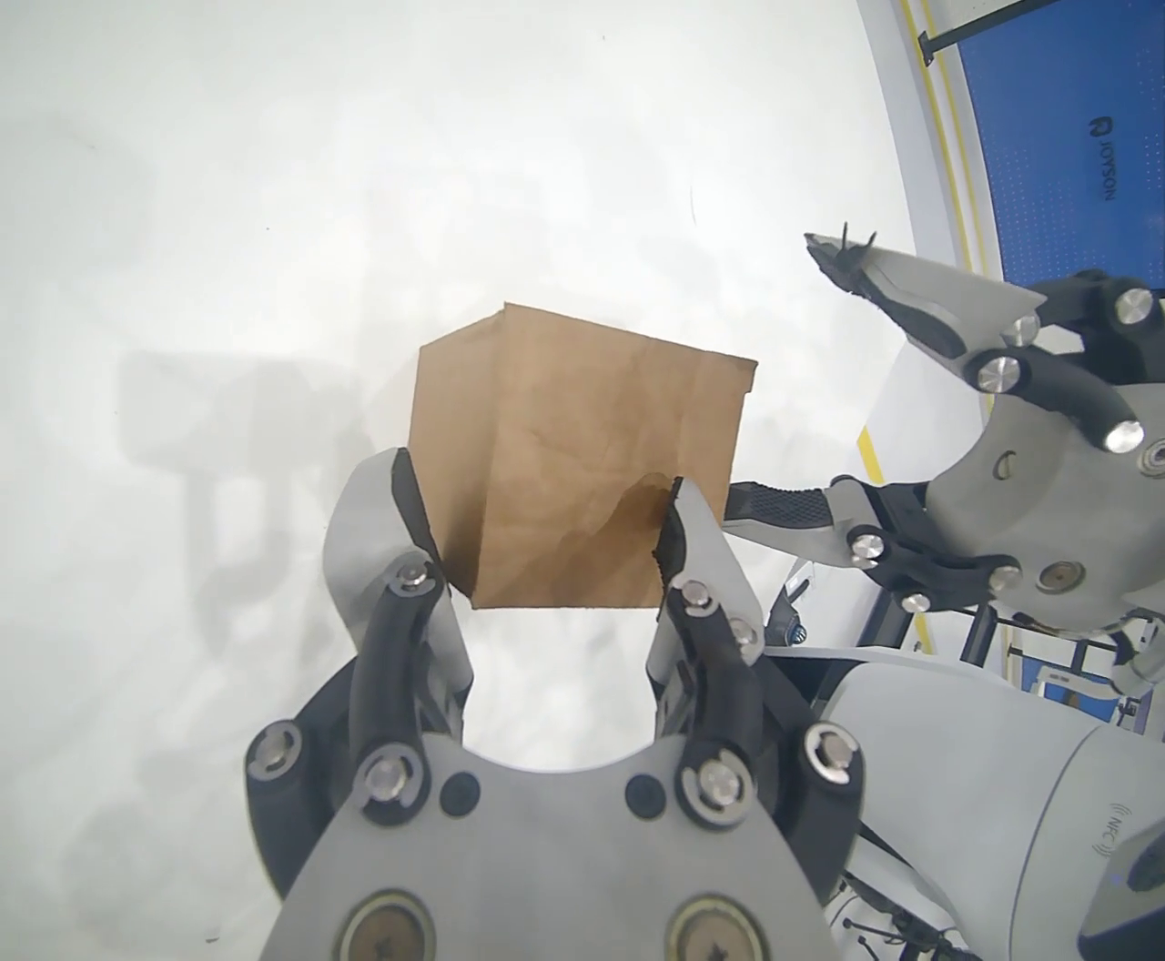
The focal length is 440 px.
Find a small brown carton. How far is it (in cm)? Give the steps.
Location: (582, 438)
Edges: (529, 607), (597, 324)
Size in the image = √((597 - 529)² + (607 - 324)²) = 291 px
Physical size ≈ 8.0 cm
Distance = focal length × physical size / size in the image = 440 × 8.0 / 291 = 12.1 cm
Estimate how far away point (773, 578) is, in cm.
37.0
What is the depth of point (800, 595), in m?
1.519
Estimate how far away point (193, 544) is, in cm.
14.0
